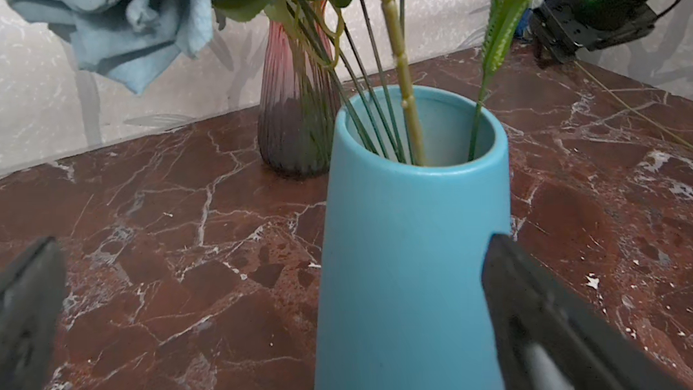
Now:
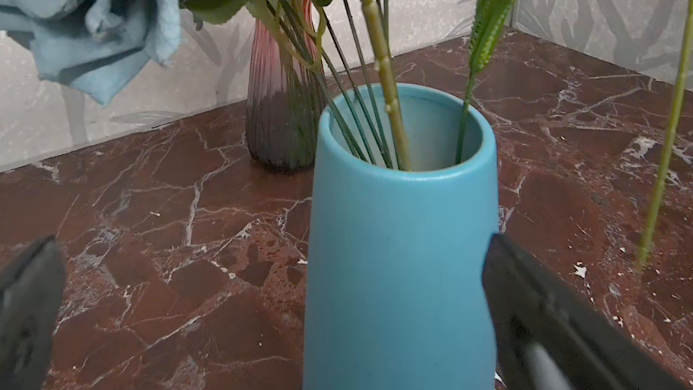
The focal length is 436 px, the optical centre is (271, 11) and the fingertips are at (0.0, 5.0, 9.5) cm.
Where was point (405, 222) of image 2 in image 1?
[416, 217]
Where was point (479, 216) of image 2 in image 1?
[488, 217]
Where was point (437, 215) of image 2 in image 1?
[447, 209]
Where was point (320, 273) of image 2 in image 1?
[333, 272]
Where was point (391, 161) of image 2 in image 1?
[404, 157]
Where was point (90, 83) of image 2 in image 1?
[126, 73]
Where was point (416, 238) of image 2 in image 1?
[427, 233]
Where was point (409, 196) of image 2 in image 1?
[421, 191]
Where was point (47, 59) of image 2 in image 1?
[88, 49]
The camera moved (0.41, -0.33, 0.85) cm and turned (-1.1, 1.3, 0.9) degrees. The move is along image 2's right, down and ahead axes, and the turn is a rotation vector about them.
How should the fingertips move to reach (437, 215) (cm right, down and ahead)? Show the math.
Match in image 1: (447, 209)
Lens distortion: small
Without the rotation = (447, 209) rotated by (1.1, -1.3, -0.9) degrees = (437, 195)
Disparity in y = 195 − 215 = -20 px
Pixels from centre = 195 − 11 = 184 px
Depth = (focal length × move down − pixels from centre × move ahead) / disparity = (436 × (-0.33) − 184 × 0.85) / (-20) = (-143.88 − 156.4) / (-20) = -300.28 / (-20) = 15.0 cm
Right of the camera ≈ 5.7 cm
Down from the camera ≈ 6.6 cm
Offset = (right, down, depth) − fingertips = (5.7, 6.6, 15.0) − (0.0, 5.0, 9.5) = (5.7, 1.6, 5.5) cm
Between the fingers? no
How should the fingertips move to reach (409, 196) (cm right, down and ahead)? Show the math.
Match in image 1: (421, 191)
Lens distortion: small
Without the rotation = (421, 191) rotated by (1.1, -1.3, -0.9) degrees = (412, 178)
Disparity in y = 178 − 196 = -18 px
Pixels from centre = 178 − 11 = 167 px
Depth = (focal length × move down − pixels from centre × move ahead) / disparity = (436 × (-0.33) − 167 × 0.85) / (-18) = (-143.88 − 141.95) / (-18) = -285.83 / (-18) = 15.9 cm
Right of the camera ≈ 5.0 cm
Down from the camera ≈ 6.3 cm
Offset = (right, down, depth) − fingertips = (5.0, 6.3, 15.9) − (0.0, 5.0, 9.5) = (5.0, 1.3, 6.4) cm
Between the fingers? no
